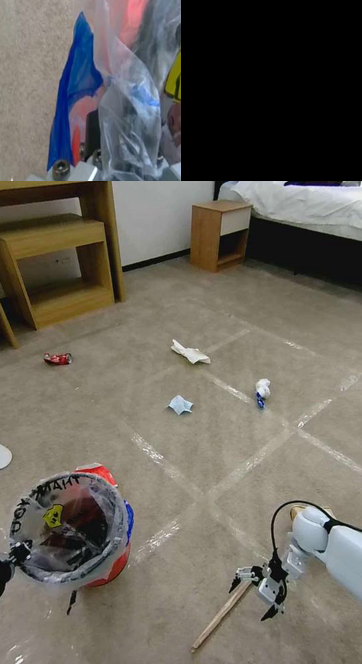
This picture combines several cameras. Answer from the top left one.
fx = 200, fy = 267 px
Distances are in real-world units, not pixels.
The point at (26, 137) and the point at (18, 173) sit about 4.9 centimeters from each other.
The distance between the lens and the point at (18, 173) is 34.7 centimeters.
The camera sees the point at (61, 64) at a depth of 42.1 centimeters.
Relative to the camera, the point at (42, 48) sits at a depth of 41.2 centimeters.
The camera depth at the point at (16, 180) is 34.4 centimeters.
In the real scene, the point at (61, 64) and the point at (39, 83) are separated by 5.7 centimeters, point to point.
The depth of the point at (26, 137) is 36.4 centimeters.
